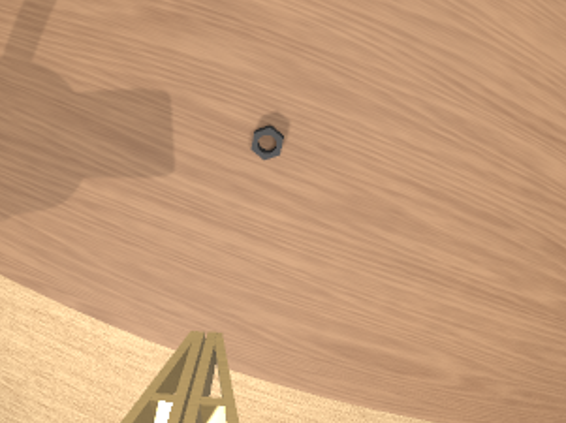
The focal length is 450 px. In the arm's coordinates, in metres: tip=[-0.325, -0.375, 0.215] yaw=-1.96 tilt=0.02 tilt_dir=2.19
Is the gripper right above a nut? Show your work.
Nut: pixel (264, 151)
Going straight down, the gripper lands at: (263, 132)
Error right in the image ≈ 0.001 m
Error up in the image ≈ -0.017 m
Image right, in the arm's axes = (cos(yaw), sin(yaw)) = (cos(-1.96), sin(-1.96)) = (-0.379, -0.925)
Image up, in the arm's axes = (-sin(yaw), cos(yaw)) = (0.925, -0.379)
Move = error right × image right + error up × image up = 0.001 × (-0.379, -0.925) + (-0.017) × (0.925, -0.379) = (-0.016, 0.006) m
Target = tip + move = (-0.325, -0.375) + (-0.016, 0.006) = (-0.341, -0.369) m
Distance to move = √((-0.016)² + 0.006²) = 0.017 m
Lined up (within 0.02 m)? 0.017 < 0.02, so yes
